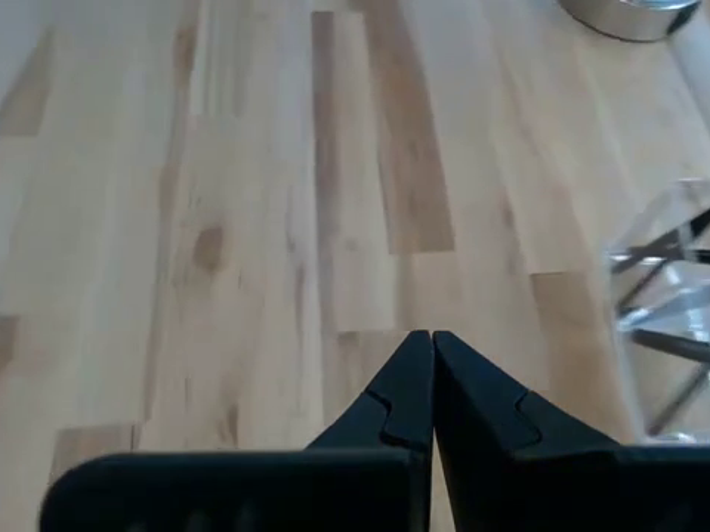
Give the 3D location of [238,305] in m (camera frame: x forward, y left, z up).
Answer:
(0.283, 0.066, -0.023)

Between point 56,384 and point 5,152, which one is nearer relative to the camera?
point 56,384

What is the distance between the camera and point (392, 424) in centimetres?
6.4

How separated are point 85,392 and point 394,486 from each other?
0.888ft

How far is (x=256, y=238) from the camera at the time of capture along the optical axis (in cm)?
30.2

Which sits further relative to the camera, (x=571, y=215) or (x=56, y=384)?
(x=571, y=215)

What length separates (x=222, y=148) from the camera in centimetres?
33.3

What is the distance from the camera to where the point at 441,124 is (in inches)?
13.76

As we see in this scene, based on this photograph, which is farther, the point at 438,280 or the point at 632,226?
the point at 632,226

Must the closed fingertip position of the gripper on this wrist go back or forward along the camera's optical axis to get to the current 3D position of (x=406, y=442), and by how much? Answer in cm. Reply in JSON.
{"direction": "back", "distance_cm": 4.9}

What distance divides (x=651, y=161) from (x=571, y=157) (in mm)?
63

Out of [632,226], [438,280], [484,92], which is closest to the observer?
[438,280]

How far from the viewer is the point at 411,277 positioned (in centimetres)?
29.4

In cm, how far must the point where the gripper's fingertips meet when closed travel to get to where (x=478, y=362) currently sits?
2.3

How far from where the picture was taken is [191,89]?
35.5 centimetres

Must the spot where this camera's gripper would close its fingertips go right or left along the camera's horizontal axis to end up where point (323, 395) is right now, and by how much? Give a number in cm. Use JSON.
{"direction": "left", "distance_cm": 3.6}

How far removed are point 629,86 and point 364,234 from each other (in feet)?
0.86

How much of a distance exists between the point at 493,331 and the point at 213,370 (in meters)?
0.16

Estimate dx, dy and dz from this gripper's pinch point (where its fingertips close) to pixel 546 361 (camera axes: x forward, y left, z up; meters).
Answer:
(0.164, -0.093, -0.037)

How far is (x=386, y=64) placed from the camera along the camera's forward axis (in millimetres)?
375

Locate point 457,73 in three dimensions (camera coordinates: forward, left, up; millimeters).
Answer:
(374, -82, 153)

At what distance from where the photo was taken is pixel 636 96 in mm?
371

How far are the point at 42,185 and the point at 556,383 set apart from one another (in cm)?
33.7

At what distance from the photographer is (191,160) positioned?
0.33m

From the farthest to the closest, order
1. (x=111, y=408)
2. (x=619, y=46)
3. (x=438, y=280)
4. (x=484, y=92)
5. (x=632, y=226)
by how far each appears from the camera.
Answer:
(x=619, y=46), (x=484, y=92), (x=632, y=226), (x=438, y=280), (x=111, y=408)

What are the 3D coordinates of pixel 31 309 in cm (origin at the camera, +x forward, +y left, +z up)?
(27.8, 17.9, -2.4)
